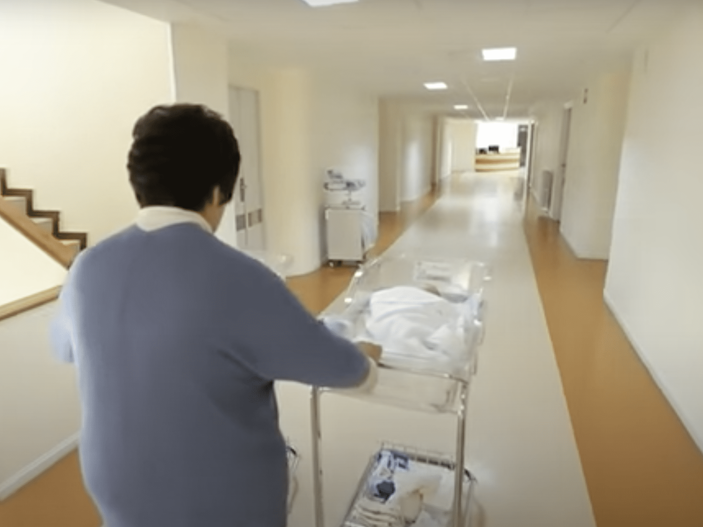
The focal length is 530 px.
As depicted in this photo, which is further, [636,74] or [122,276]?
[636,74]

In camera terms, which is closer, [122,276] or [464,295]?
[122,276]

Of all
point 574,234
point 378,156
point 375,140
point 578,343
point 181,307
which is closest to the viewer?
point 181,307

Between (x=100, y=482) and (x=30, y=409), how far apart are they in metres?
1.77

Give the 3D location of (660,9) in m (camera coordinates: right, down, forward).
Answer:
(1.81, -1.49, 3.26)

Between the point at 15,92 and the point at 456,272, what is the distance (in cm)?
383

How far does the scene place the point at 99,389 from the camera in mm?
977

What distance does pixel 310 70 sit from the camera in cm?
553

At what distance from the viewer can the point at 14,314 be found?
2342mm

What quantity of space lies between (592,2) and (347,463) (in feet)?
9.29

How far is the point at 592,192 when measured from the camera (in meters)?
6.49

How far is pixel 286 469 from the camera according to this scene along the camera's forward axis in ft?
3.81

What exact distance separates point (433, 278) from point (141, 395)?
1652 mm

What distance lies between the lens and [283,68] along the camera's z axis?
213 inches

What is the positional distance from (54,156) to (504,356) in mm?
3766

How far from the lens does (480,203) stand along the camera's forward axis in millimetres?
11938

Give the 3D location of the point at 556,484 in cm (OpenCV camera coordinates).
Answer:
(92, 100, 246)

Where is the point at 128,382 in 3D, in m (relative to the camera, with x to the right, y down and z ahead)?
(-0.41, 0.22, 0.94)

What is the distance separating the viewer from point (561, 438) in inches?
111

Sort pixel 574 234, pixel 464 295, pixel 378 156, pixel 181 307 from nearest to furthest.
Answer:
pixel 181 307 → pixel 464 295 → pixel 574 234 → pixel 378 156

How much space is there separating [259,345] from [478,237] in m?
7.50

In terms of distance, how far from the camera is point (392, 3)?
2.99 metres

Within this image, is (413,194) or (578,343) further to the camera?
(413,194)
